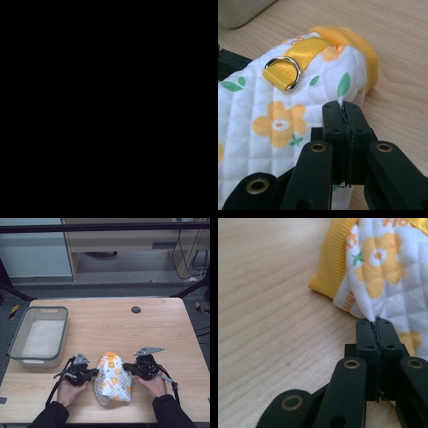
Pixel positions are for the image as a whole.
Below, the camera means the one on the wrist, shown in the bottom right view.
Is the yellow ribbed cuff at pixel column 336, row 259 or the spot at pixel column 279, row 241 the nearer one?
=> The yellow ribbed cuff at pixel column 336, row 259.
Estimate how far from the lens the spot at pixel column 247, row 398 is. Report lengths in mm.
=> 112 mm.
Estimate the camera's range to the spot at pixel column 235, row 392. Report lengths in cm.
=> 11.4 cm.
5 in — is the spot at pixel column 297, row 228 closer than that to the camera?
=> No.
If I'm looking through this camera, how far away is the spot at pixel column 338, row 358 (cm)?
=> 12.5 cm.
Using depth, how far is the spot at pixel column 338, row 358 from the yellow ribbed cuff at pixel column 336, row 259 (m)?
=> 0.064 m.
